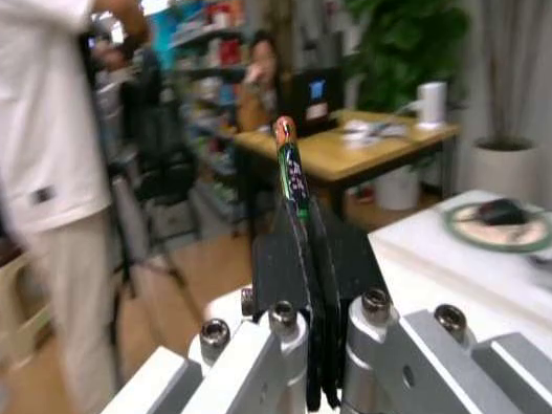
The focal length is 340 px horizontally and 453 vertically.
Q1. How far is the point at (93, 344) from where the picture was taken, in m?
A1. 1.141

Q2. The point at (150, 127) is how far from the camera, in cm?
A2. 331.7

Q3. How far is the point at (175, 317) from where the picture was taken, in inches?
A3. 78.8

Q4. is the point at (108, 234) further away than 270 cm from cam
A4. No.

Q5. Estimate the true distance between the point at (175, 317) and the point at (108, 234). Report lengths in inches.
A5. 37.9

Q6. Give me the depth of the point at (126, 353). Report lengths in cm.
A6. 179.5

